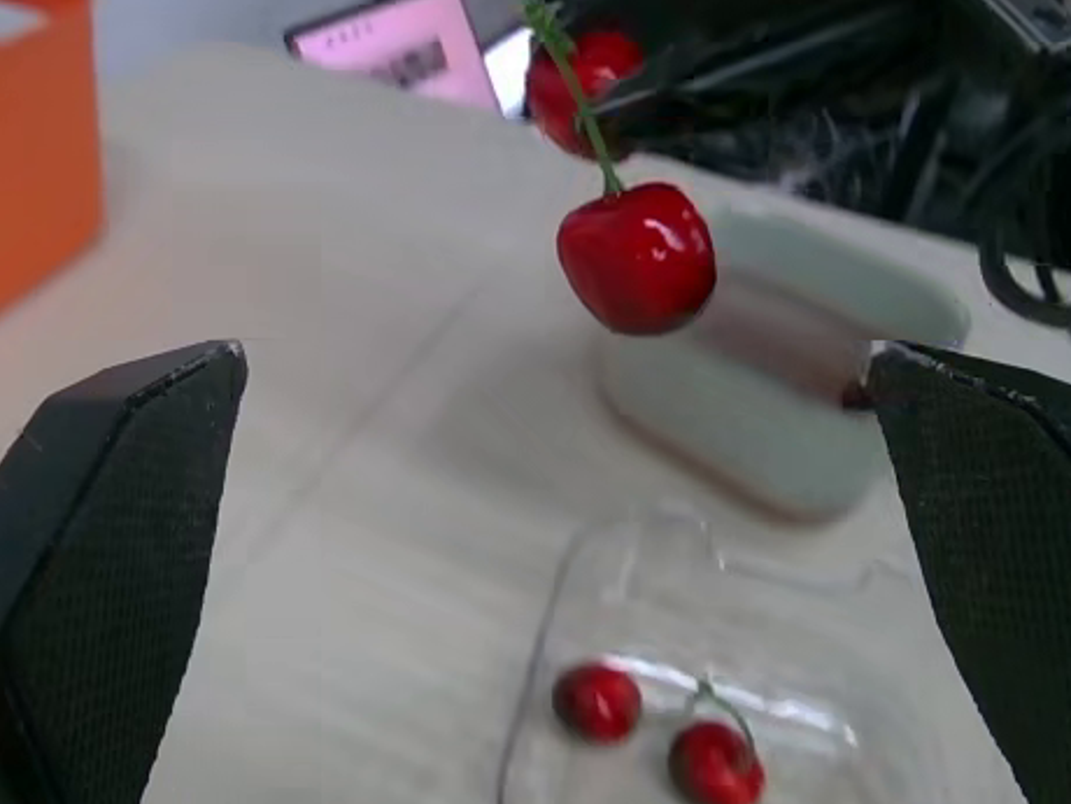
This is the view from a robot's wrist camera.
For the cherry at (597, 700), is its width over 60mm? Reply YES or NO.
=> NO.
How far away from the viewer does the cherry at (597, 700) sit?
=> 31.1cm.
